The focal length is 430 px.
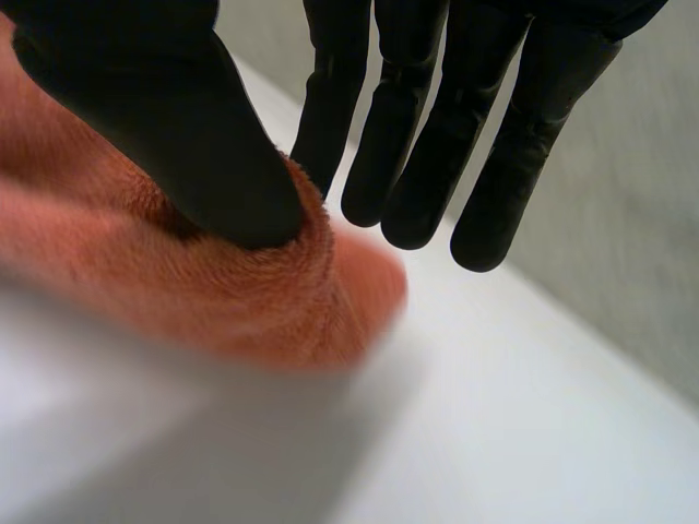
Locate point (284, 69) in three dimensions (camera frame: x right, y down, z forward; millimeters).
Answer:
(-104, -322, 730)

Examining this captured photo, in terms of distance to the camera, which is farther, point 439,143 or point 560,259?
point 560,259

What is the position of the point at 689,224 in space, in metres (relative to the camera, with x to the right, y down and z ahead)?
(0.403, -0.040, 0.499)

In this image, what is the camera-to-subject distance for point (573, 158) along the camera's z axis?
0.546 metres

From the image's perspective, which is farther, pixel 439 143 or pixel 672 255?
pixel 672 255

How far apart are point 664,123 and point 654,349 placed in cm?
27.6

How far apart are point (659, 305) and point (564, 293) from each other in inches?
4.20

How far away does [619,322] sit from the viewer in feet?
1.807

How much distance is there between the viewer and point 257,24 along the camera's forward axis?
74.1 centimetres

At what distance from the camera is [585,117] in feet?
1.745

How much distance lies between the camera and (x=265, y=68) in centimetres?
74.6

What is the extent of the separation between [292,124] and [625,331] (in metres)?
0.524

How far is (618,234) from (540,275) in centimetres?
10.7

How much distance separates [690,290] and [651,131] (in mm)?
196

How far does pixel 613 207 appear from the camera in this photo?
1.753ft

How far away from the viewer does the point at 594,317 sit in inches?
22.20

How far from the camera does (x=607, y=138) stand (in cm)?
52.5

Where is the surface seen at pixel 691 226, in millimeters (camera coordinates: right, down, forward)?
(406, -37, 499)

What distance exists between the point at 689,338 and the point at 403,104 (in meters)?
0.571

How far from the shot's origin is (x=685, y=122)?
0.486 m
